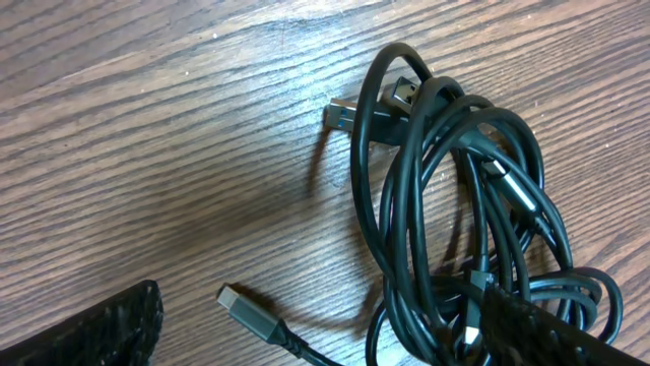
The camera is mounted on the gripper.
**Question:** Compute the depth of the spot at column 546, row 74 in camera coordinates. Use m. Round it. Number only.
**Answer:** 0.16

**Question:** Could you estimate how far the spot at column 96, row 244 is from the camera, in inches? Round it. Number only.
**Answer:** 5

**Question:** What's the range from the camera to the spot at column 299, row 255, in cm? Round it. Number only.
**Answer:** 15

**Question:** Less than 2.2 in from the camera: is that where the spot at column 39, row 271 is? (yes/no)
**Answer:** No.

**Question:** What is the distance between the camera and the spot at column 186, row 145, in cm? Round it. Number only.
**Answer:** 14

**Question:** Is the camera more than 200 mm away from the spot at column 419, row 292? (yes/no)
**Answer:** No.

